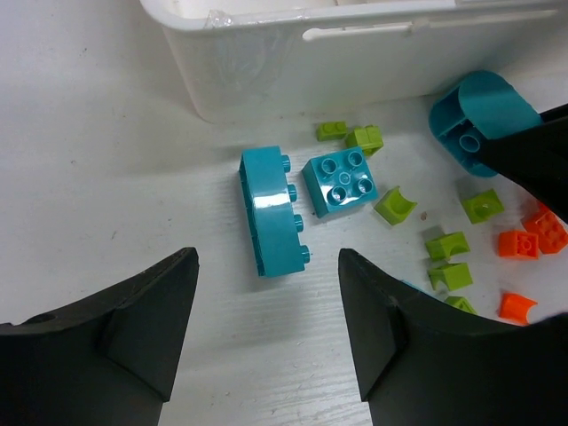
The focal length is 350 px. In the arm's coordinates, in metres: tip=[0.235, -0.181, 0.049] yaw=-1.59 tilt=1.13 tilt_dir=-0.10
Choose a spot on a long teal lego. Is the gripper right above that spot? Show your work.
Long teal lego: pixel (271, 211)
Where the gripper would land: (268, 259)
Error right in the image ≈ 0.002 m
Error up in the image ≈ 0.023 m
Image right, in the arm's axes = (cos(yaw), sin(yaw)) = (cos(-1.59), sin(-1.59)) = (-0.019, -1.000)
Image up, in the arm's axes = (-sin(yaw), cos(yaw)) = (1.000, -0.019)
Move = error right × image right + error up × image up = 0.002 × (-0.019, -1.000) + 0.023 × (1.000, -0.019) = (0.023, -0.002) m
Target = tip + move = (0.235, -0.181) + (0.023, -0.002) = (0.258, -0.183) m
Length of the move = √(0.023² + (-0.002)²) = 0.023 m
Lined up (within 0.02 m)? 0.023 ≥ 0.02, so no
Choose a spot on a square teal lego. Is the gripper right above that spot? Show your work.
Square teal lego: pixel (343, 182)
Where the gripper would land: (268, 259)
Error right in the image ≈ 0.042 m
Error up in the image ≈ 0.044 m
Image right, in the arm's axes = (cos(yaw), sin(yaw)) = (cos(-1.59), sin(-1.59)) = (-0.019, -1.000)
Image up, in the arm's axes = (-sin(yaw), cos(yaw)) = (1.000, -0.019)
Move = error right × image right + error up × image up = 0.042 × (-0.019, -1.000) + 0.044 × (1.000, -0.019) = (0.043, -0.043) m
Target = tip + move = (0.235, -0.181) + (0.043, -0.043) = (0.278, -0.224) m
Length of the move = √(0.043² + (-0.043)²) = 0.061 m
Lined up (within 0.02 m)? 0.061 ≥ 0.02, so no
